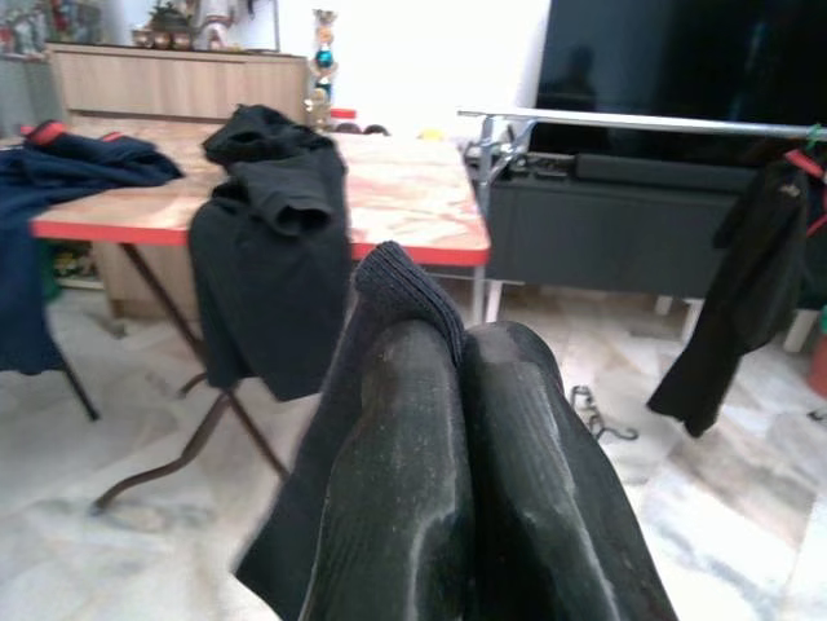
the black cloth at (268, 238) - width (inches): 6.5
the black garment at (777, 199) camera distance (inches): 40.5
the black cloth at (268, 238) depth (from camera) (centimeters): 53.2
